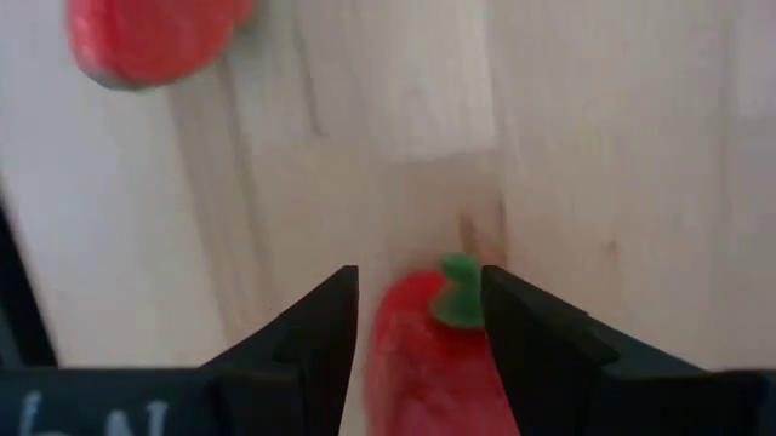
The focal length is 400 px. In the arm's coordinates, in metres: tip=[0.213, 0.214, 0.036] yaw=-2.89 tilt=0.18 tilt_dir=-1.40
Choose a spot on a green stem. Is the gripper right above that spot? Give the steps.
Green stem: pixel (458, 297)
Going straight down, the gripper lands at: (412, 245)
Offset right in the picture ≈ 0.013 m
Offset up in the picture ≈ -0.011 m
Picture right, in the arm's axes = (cos(yaw), sin(yaw)) = (cos(-2.89), sin(-2.89)) = (-0.969, -0.249)
Picture up, in the arm's axes = (-sin(yaw), cos(yaw)) = (0.249, -0.969)
Move = offset right × picture right + offset up × picture up = 0.013 × (-0.969, -0.249) + (-0.011) × (0.249, -0.969) = (-0.015, 0.007) m
New position = tip + move = (0.213, 0.214) + (-0.015, 0.007) = (0.198, 0.221) m
Distance to move = √((-0.015)² + 0.007²) = 0.017 m
Lined up (within 0.02 m)? 0.017 < 0.02, so yes
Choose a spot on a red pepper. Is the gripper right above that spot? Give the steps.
Red pepper: pixel (432, 345)
Going straight down, the gripper lands at: (412, 245)
Offset right in the picture ≈ 0.003 m
Offset up in the picture ≈ -0.021 m
Picture right, in the arm's axes = (cos(yaw), sin(yaw)) = (cos(-2.89), sin(-2.89)) = (-0.969, -0.249)
Picture up, in the arm's axes = (-sin(yaw), cos(yaw)) = (0.249, -0.969)
Move = offset right × picture right + offset up × picture up = 0.003 × (-0.969, -0.249) + (-0.021) × (0.249, -0.969) = (-0.008, 0.020) m
New position = tip + move = (0.213, 0.214) + (-0.008, 0.020) = (0.205, 0.234) m
Distance to move = √((-0.008)² + 0.020²) = 0.022 m
Lined up (within 0.02 m)? 0.022 ≥ 0.02, so no
